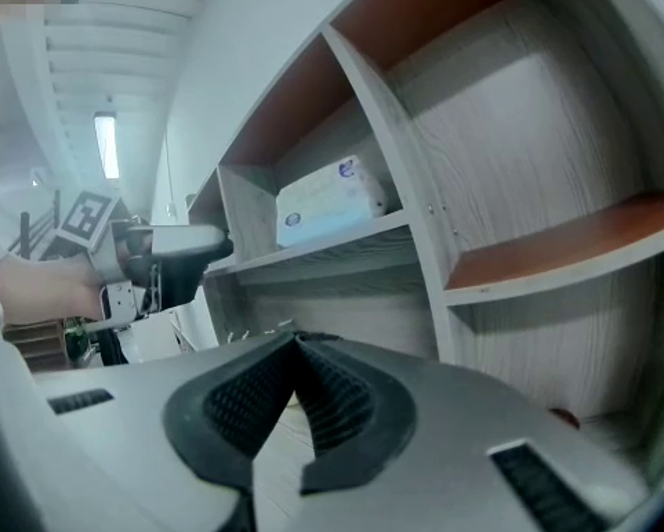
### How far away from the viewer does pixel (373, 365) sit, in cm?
The camera depth at pixel (373, 365) is 7.6 centimetres.

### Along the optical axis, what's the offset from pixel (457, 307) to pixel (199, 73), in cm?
The depth offset of pixel (199, 73) relative to pixel (457, 307) is 43.2 centimetres.

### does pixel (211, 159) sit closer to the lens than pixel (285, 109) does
No

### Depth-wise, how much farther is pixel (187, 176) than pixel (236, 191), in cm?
The distance from the camera to pixel (187, 176) minus the distance to pixel (236, 191) comes out to 55.7 centimetres.

